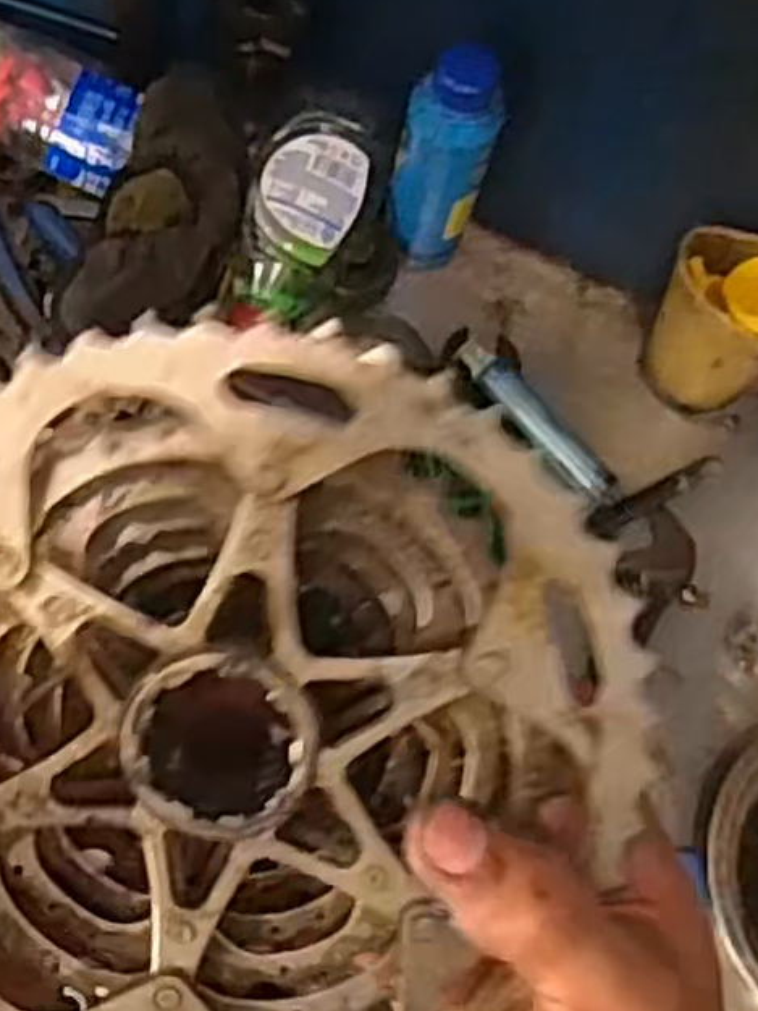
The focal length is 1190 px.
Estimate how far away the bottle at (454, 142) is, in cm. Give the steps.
Edges: (481, 45), (407, 265)
Physical size ≈ 12.6 cm
Size in pixels = √((481 - 407)² + (265 - 45)²) = 232 px
Depth = focal length · physical size / size in pixels = 1190 · 12.6 / 232 = 64.6 cm
